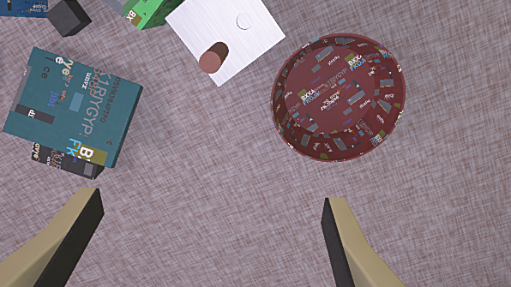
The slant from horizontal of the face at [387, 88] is 69°.
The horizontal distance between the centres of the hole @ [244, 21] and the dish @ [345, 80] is 108 mm.
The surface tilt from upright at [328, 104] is 90°.
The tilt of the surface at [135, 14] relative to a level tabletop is 0°.
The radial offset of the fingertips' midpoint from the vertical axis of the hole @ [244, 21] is 49 mm.
